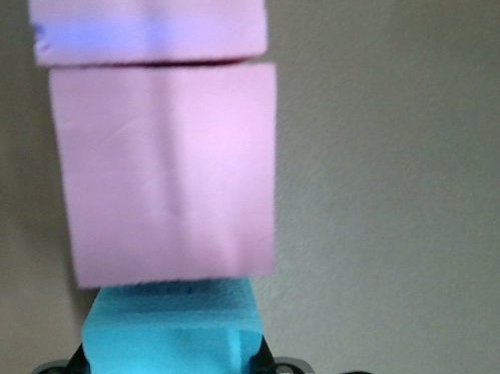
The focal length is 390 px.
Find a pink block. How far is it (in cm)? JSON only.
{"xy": [165, 147], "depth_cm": 10.5}
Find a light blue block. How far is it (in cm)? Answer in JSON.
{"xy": [170, 347], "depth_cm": 11.7}
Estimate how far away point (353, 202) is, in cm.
18.0
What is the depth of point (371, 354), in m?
0.20
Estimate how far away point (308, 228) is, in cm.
18.1
